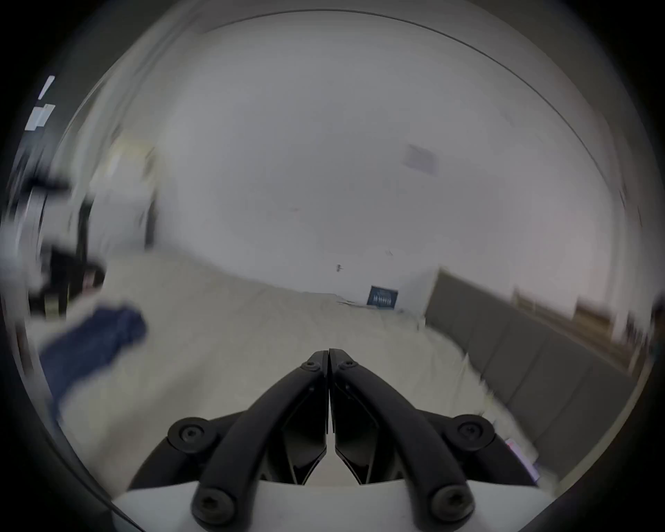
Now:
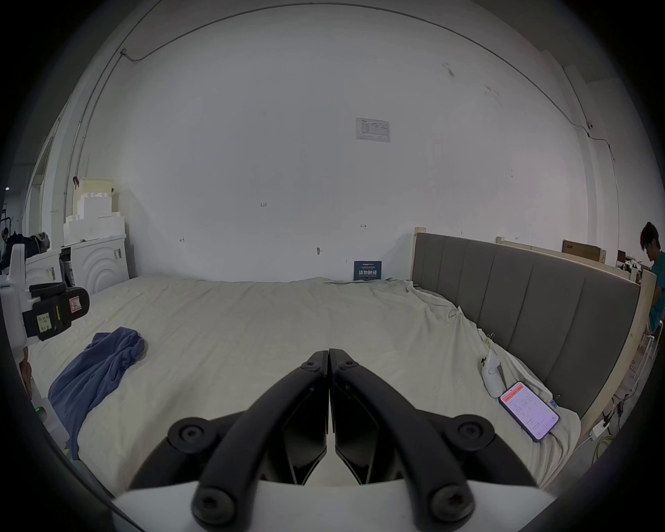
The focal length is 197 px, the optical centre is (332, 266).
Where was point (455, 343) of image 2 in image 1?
[454, 394]
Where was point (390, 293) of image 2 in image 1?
[400, 327]
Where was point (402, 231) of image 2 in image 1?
[425, 267]
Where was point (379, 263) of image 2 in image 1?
[396, 293]
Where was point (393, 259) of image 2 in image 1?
[410, 293]
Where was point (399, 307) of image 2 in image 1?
[407, 345]
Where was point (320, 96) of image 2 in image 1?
[370, 113]
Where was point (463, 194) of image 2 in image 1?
[492, 239]
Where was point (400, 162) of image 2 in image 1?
[437, 196]
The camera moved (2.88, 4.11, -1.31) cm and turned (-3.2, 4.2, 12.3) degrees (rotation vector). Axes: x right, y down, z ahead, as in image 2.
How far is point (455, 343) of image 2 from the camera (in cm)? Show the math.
Same point in image 1: (454, 394)
Lens distortion: too large to triangulate
Depth ≈ 47.4 cm
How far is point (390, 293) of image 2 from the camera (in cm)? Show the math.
Same point in image 1: (400, 327)
Lens distortion: small
With the camera's turn undone = (400, 327) rotated by (3.2, -4.2, -12.3) degrees = (393, 300)
Disparity in y = 300 - 293 = 7 px, too small to triangulate
Depth ≈ 90.3 cm
